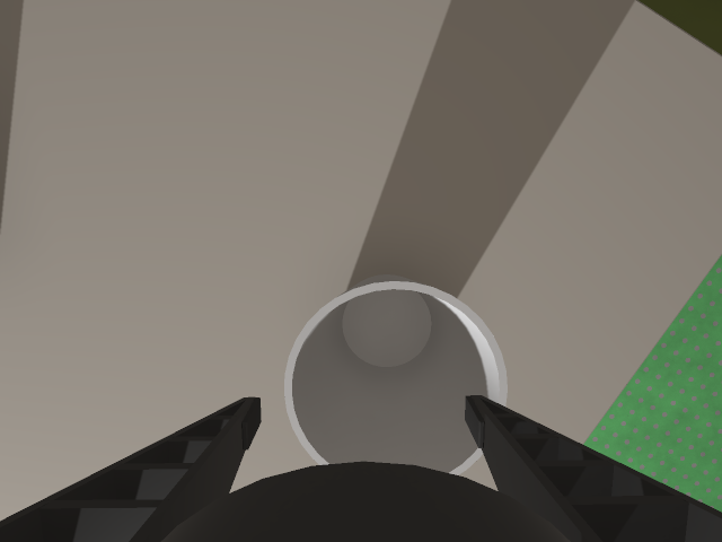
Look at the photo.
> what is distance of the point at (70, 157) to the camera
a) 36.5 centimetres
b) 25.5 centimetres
b
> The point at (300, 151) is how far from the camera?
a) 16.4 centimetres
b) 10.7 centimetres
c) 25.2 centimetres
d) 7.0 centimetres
c
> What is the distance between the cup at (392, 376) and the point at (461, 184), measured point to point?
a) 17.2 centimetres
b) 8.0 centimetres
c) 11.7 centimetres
c
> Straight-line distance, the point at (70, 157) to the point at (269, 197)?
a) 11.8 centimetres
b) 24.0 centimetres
a
